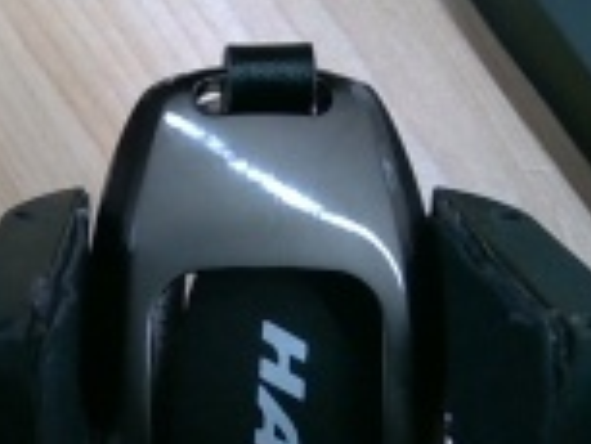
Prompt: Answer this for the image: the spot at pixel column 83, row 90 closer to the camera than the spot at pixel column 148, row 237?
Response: no

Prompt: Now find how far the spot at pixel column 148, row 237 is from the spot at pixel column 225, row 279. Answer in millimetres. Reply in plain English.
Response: The spot at pixel column 148, row 237 lies at a distance from the spot at pixel column 225, row 279 of about 9mm.

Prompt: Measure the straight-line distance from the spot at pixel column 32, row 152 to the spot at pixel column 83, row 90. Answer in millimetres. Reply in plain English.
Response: In the real scene, the spot at pixel column 32, row 152 and the spot at pixel column 83, row 90 are separated by 22mm, point to point.

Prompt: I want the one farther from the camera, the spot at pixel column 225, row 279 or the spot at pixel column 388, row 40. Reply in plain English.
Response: Measured from the camera, the farther of the spot at pixel column 225, row 279 and the spot at pixel column 388, row 40 is the spot at pixel column 388, row 40.

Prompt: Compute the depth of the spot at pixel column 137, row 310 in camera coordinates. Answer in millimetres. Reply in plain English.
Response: The z-distance from the camera to the spot at pixel column 137, row 310 is 80mm.

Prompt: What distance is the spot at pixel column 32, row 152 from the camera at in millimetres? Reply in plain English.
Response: The camera is separated from the spot at pixel column 32, row 152 by 224mm.

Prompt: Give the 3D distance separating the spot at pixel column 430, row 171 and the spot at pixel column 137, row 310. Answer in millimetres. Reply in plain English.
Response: The real-world distance between the spot at pixel column 430, row 171 and the spot at pixel column 137, row 310 is approximately 165mm.

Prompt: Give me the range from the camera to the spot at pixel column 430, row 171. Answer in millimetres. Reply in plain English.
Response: The estimated depth of the spot at pixel column 430, row 171 from the camera is 235mm.

